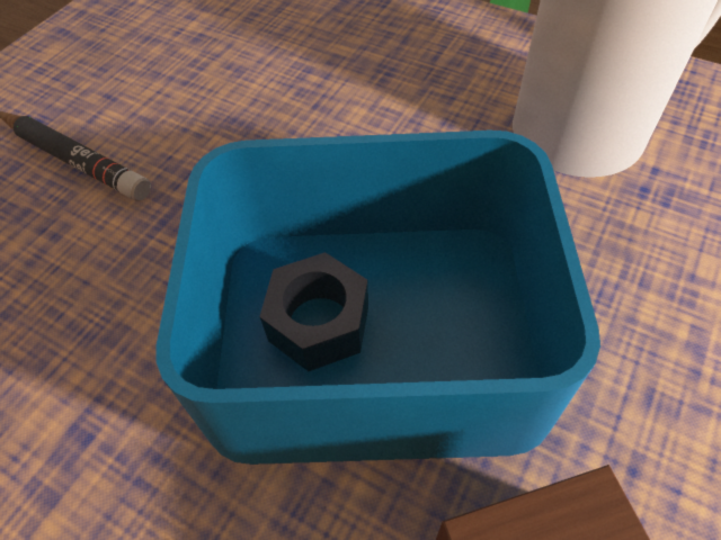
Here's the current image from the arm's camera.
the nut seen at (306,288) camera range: 24.6 cm.
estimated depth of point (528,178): 23.0 cm.
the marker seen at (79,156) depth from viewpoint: 29.6 cm.
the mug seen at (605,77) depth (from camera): 24.6 cm.
